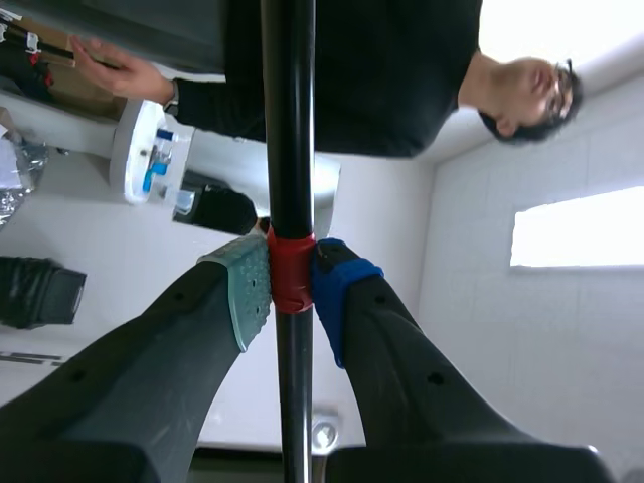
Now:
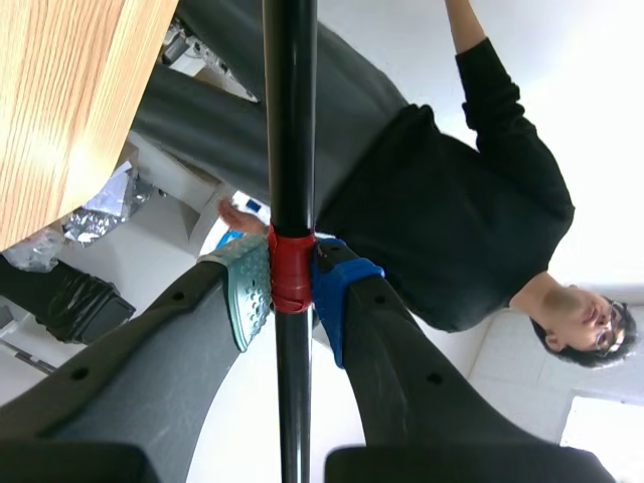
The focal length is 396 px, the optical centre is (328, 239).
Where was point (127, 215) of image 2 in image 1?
[31, 185]
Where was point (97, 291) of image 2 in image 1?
[35, 270]
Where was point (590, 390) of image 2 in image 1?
[527, 202]
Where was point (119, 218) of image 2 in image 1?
[23, 191]
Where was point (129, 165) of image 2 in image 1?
[4, 129]
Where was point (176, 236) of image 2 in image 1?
[97, 191]
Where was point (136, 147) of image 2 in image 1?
[3, 107]
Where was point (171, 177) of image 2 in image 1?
[61, 129]
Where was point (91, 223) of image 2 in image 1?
out of view
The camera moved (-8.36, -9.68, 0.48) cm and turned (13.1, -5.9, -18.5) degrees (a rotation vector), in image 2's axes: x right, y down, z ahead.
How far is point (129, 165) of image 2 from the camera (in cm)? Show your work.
Match in image 1: (4, 129)
Lens distortion: too large to triangulate
Estimated depth ≈ 174.4 cm
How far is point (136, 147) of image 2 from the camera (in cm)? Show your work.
Match in image 1: (3, 107)
Lens distortion: too large to triangulate
Estimated depth ≈ 181.5 cm
